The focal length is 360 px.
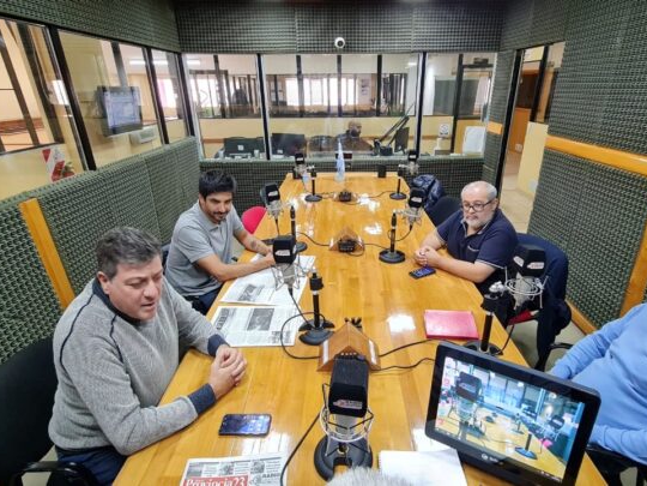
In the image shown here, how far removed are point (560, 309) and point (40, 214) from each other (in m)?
3.23

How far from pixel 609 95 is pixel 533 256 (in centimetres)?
249

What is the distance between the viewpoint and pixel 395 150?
589 centimetres

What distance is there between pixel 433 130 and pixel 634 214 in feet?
14.8

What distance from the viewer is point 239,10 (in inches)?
196

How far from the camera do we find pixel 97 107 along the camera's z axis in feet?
11.9

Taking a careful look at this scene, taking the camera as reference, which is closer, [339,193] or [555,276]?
[555,276]

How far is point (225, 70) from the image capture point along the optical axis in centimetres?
664

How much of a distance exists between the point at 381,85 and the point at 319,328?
5678 millimetres

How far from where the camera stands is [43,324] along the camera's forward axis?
2.33m

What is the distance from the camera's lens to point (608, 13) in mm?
2837

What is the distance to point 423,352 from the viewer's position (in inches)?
60.7

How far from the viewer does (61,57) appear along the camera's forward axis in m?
2.87

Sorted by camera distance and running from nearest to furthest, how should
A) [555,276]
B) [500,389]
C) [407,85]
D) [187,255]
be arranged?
1. [500,389]
2. [555,276]
3. [187,255]
4. [407,85]

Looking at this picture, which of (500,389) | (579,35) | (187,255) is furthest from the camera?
(579,35)

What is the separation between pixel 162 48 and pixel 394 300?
4569 mm

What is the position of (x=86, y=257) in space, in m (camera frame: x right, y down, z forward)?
(-1.76, 0.11, 2.78)

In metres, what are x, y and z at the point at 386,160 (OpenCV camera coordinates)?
(1.04, -1.34, 5.75)

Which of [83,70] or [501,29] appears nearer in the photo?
[83,70]

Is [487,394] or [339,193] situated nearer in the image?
[487,394]

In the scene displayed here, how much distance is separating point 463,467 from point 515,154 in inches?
426

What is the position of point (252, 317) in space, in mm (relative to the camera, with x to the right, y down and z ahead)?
(-351, 372, 1818)

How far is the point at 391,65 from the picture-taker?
6.37 meters
